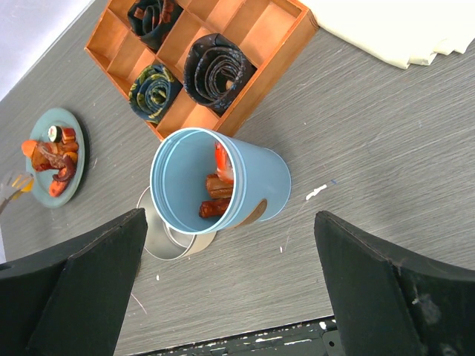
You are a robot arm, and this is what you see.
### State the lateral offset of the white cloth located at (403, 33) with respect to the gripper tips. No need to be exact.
19 cm right

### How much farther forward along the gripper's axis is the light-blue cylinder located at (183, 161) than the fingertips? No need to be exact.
15 cm

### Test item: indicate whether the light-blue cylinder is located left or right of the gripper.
left

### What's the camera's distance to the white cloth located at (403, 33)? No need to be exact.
32 cm

